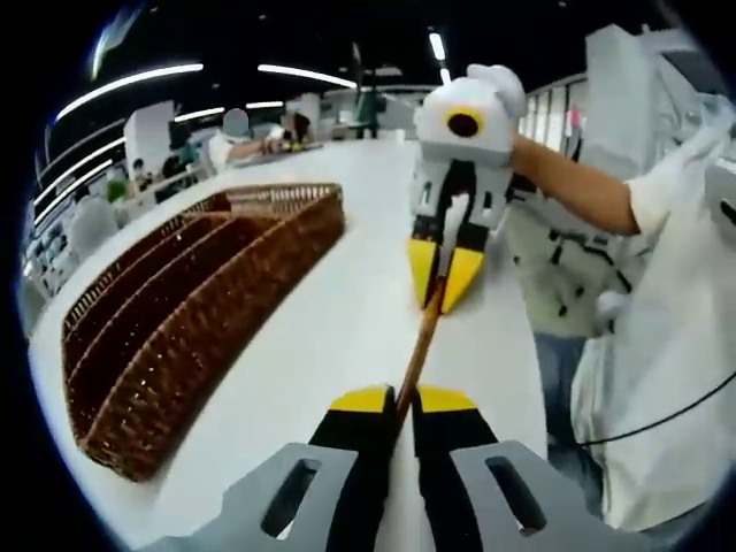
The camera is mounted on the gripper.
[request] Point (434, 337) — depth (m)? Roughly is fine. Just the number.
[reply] 0.16
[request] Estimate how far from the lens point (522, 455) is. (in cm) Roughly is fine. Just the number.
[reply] 5
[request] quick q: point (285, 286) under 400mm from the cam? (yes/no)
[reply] Yes
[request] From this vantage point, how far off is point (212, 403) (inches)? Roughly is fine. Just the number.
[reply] 4
